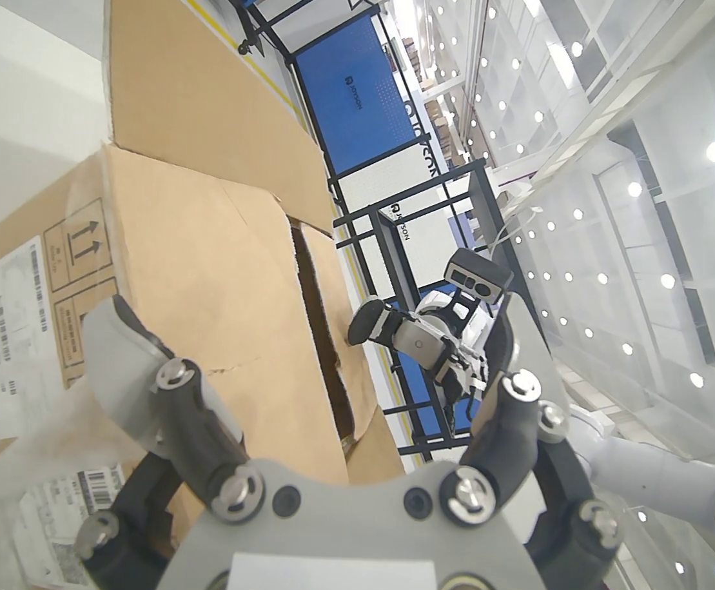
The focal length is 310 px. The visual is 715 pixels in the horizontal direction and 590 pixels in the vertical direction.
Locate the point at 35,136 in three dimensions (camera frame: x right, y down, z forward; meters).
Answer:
(-0.280, -0.137, 0.239)

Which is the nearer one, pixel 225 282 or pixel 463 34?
pixel 225 282

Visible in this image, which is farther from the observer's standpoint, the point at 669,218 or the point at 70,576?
the point at 669,218

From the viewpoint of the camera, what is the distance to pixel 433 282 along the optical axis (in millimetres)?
3061

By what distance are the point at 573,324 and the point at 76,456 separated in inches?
279.47

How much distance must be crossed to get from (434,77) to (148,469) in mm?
5756

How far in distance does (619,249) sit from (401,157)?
385.4 centimetres

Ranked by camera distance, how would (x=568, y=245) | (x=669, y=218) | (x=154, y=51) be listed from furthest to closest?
1. (x=568, y=245)
2. (x=669, y=218)
3. (x=154, y=51)

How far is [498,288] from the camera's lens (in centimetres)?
32.4

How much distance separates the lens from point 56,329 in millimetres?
146

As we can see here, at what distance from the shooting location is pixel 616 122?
3833 millimetres

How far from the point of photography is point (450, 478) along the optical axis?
5.9cm

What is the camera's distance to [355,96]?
304.8cm

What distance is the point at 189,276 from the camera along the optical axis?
15.6cm

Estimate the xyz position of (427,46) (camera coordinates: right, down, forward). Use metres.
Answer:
(1.042, -3.711, 4.353)

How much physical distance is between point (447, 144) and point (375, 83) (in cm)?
239.3

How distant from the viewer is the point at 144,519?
73 mm

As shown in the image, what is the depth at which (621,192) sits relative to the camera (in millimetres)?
4253

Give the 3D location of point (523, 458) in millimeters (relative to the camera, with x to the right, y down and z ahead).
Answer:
(36, 35, 66)

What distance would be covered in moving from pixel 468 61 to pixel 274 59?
10.671ft

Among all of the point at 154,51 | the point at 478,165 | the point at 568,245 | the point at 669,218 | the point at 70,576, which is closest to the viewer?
the point at 70,576

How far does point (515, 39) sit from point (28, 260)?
5.975 meters

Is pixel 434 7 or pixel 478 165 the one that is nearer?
pixel 478 165
